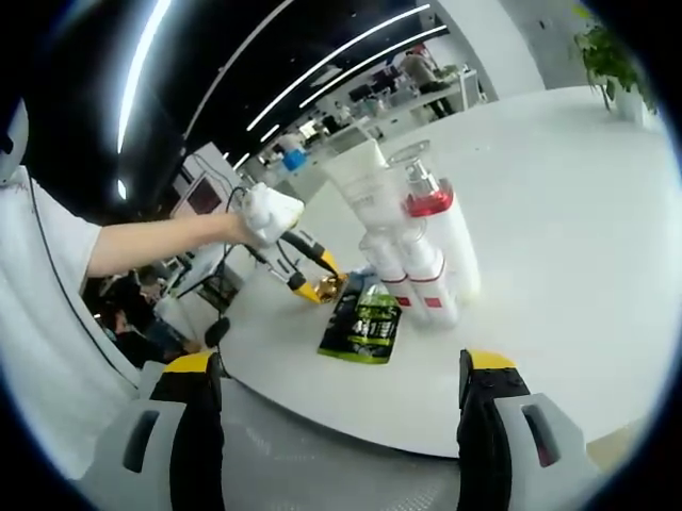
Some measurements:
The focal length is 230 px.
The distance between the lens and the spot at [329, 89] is 370.9 centimetres.
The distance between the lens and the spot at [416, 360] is 20.4 centimetres.
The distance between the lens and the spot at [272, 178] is 336.3 centimetres.
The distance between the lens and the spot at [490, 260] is 22.8 centimetres.
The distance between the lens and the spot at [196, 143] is 354.3 centimetres.
